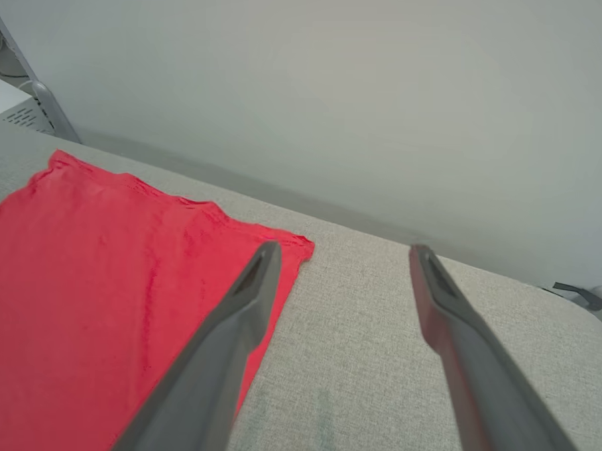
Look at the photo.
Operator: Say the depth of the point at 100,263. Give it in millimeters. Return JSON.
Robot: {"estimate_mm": 327}
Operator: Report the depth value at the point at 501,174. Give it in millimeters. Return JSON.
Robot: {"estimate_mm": 419}
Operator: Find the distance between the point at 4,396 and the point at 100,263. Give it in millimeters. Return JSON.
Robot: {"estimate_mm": 121}
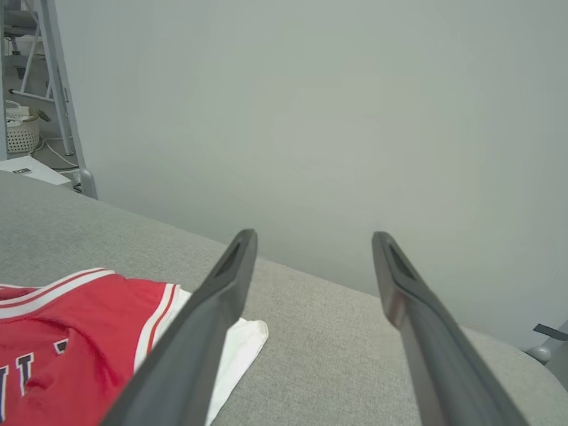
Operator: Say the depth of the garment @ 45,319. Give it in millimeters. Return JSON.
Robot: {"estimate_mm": 292}
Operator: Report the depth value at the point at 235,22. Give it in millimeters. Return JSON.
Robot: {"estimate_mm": 486}
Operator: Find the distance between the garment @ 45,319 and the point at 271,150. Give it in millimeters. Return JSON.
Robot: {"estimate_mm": 414}
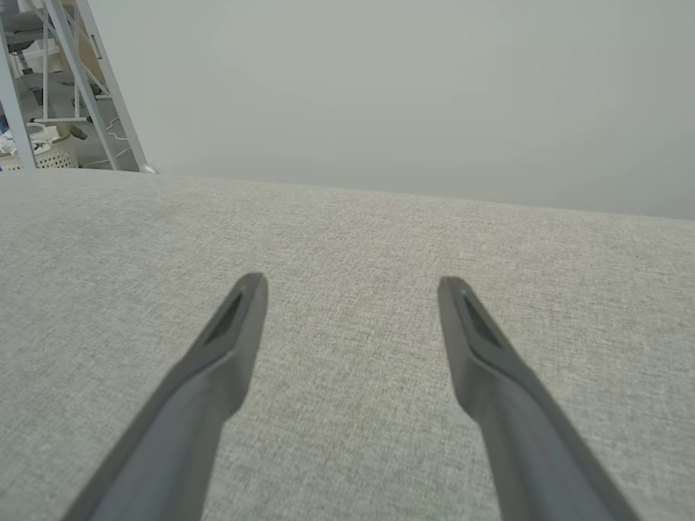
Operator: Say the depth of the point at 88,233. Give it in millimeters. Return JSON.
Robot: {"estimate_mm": 282}
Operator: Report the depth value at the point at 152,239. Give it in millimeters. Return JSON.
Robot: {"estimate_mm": 267}
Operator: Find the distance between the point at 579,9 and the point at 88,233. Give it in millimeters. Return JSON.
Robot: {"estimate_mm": 438}
